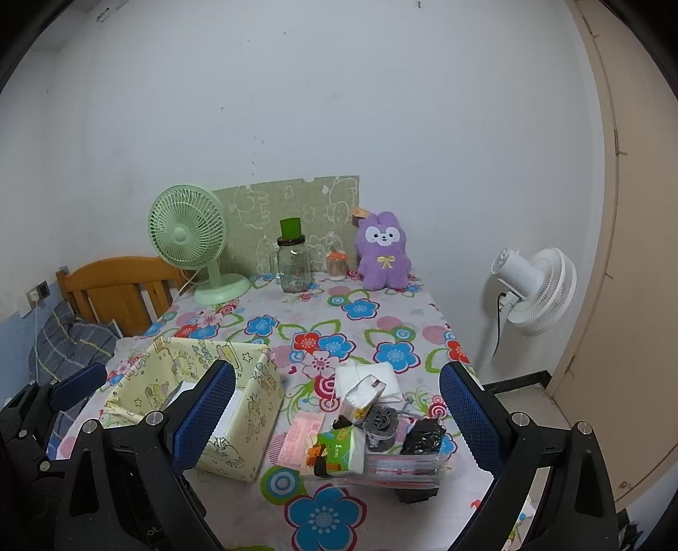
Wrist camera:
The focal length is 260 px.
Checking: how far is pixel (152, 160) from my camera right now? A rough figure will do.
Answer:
62 cm.
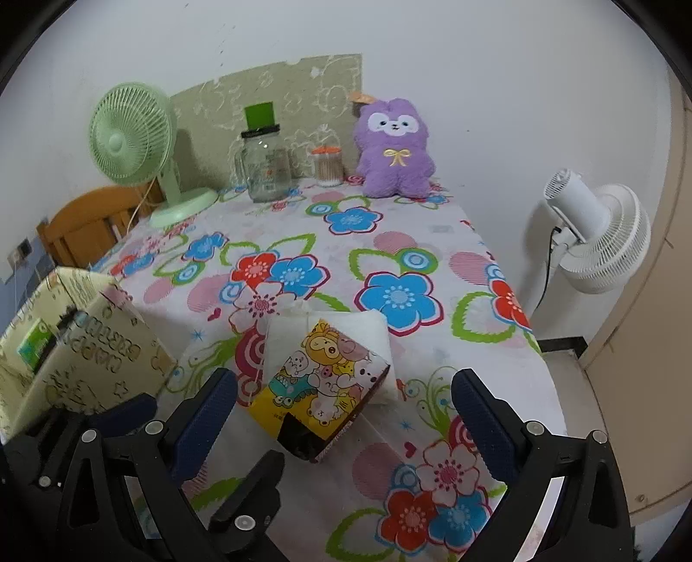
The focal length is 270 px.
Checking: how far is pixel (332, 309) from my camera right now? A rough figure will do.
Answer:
24 cm.
